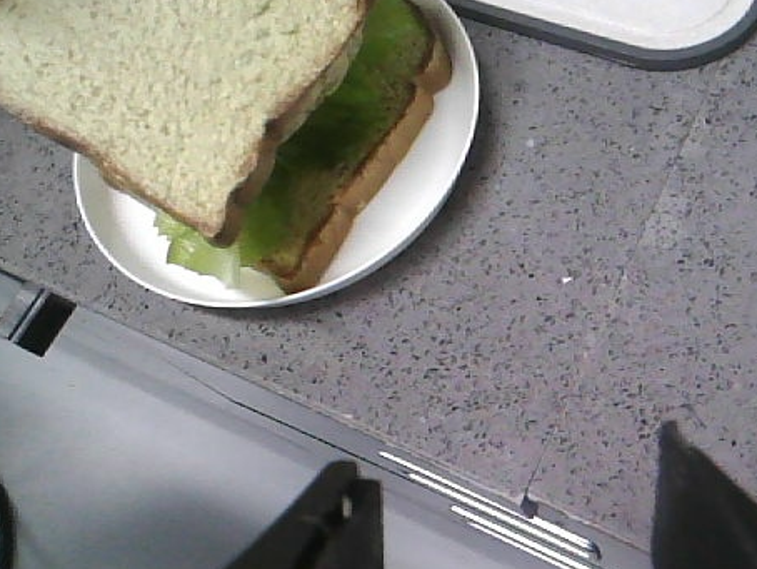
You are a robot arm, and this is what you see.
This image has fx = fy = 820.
Only counting the approach direction, the bread located at (174, 59) is forward of the fingertip plane by 7.9 in.
The distance separating the plate located at (411, 197) from the fingertips is 9.8 in.
In the camera picture, the jaws need to travel toward the bread located at (174, 59) by going up.
For alignment with the bread located at (174, 59), the direction of travel is left.
